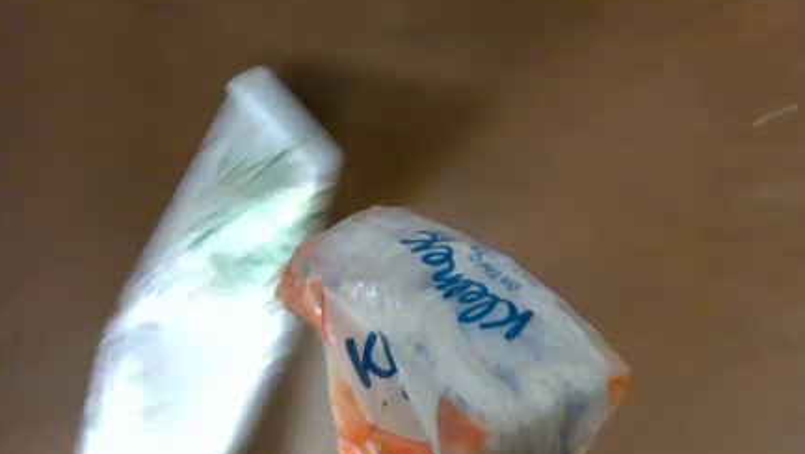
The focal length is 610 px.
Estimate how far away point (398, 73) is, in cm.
21.3
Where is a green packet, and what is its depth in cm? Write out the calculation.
Location: (199, 332)
Opposite edges: (119, 303), (274, 376)
Span in pixels = √((274 - 119)² + (376 - 303)²) = 171 px
Actual span ≈ 6.4 cm
Depth = focal length · actual span / span in pixels = 610 · 6.4 / 171 = 22.8 cm
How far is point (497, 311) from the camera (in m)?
0.070
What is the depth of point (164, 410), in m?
0.230
